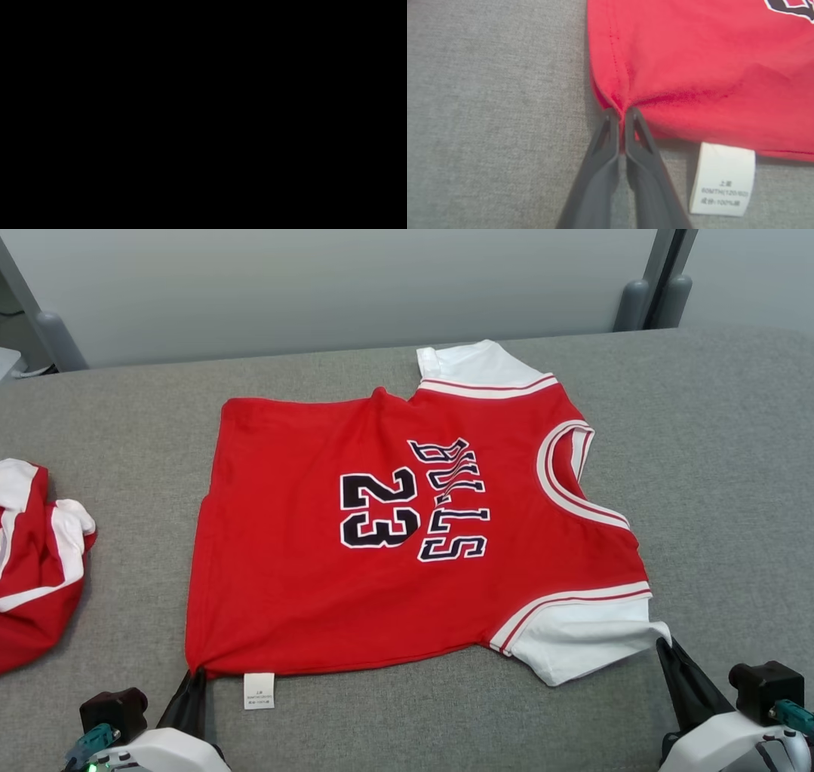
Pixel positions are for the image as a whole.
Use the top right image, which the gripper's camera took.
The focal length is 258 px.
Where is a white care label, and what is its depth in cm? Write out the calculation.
Pixel: (723, 180)
Endpoints: (717, 215), (730, 146)
Apparent size = sqrt((730 - 717)**2 + (215 - 146)**2) = 70 px
Real size ~ 3.1 cm
Distance from the camera = focal length * real size / apparent size = 258 * 3.1 / 70 = 11.4 cm
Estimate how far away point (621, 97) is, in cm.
12.1
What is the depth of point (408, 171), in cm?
9.8
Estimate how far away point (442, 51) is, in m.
0.126
